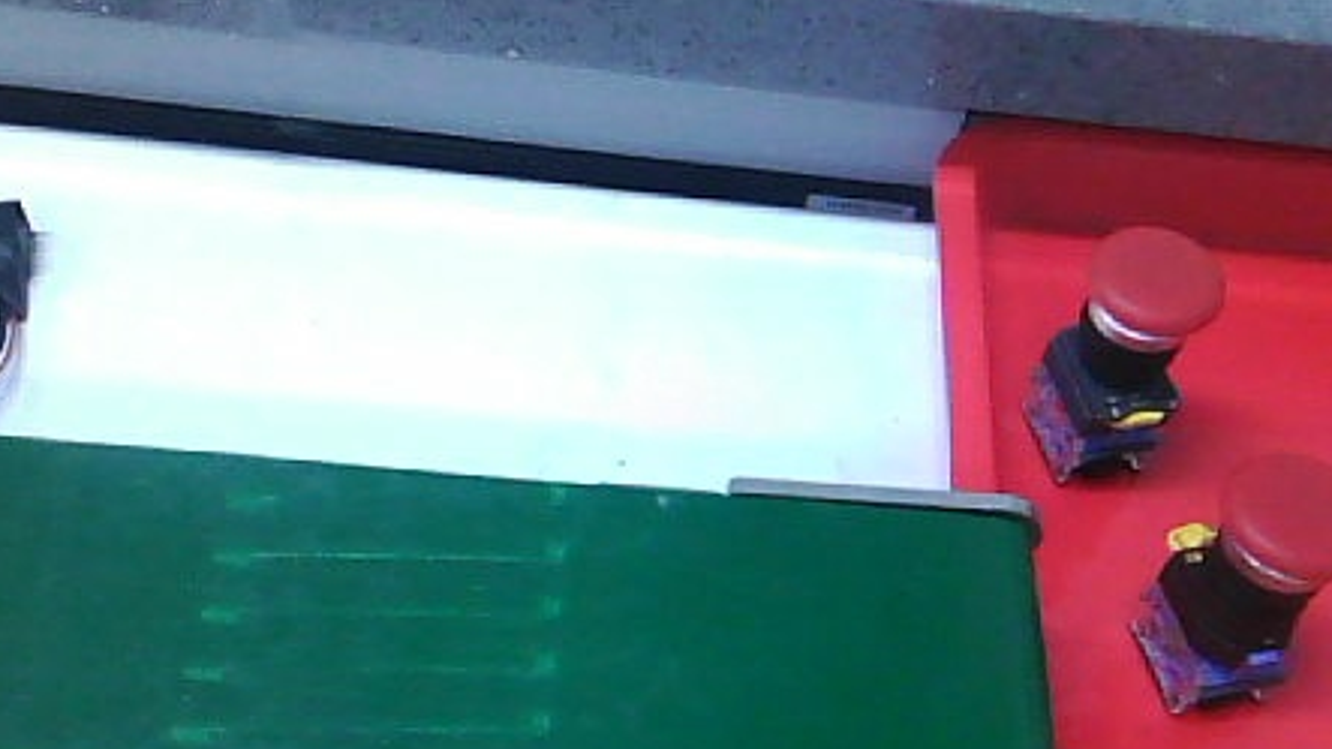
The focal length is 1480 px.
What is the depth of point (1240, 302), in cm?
51.3
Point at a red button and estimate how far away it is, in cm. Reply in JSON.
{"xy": [1159, 281], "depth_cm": 40.7}
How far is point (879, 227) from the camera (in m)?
0.52
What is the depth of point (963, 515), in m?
0.37
